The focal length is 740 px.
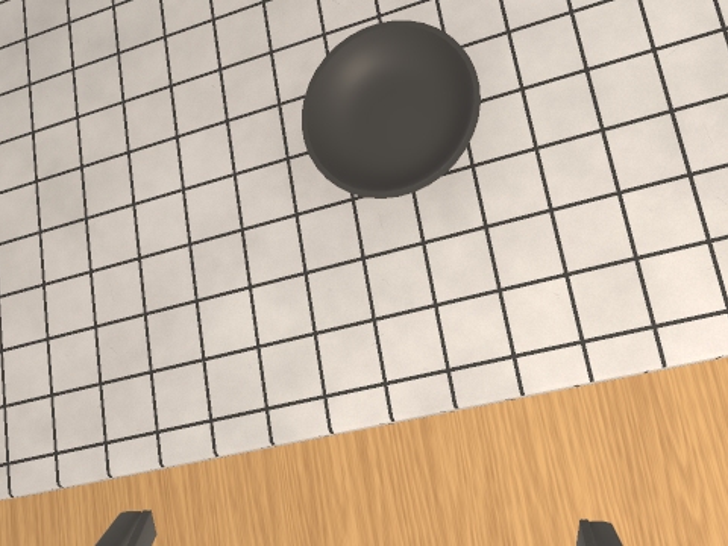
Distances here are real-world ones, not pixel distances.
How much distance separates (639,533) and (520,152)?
0.857 metres

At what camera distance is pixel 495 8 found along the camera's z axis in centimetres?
37.8

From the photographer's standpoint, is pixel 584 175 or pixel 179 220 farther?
pixel 179 220

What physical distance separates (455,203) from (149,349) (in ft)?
0.605

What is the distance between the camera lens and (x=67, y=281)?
0.436m

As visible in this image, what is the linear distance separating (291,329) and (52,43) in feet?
0.815

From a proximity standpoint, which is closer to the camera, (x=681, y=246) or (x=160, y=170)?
(x=681, y=246)

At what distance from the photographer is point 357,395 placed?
0.366 meters

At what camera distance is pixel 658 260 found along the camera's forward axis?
329 mm

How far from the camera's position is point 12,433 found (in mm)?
431

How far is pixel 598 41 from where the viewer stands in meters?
0.356

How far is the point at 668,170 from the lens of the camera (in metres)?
0.335

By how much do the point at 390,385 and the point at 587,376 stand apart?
94mm

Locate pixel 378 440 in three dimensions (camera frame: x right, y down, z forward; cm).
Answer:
(2.4, 26.8, 118.3)

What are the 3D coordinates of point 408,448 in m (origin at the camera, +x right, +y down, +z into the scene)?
(0.071, 0.276, 1.164)

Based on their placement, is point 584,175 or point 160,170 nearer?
point 584,175

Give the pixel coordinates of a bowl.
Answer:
(390,109)

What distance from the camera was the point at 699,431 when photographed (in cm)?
102.7
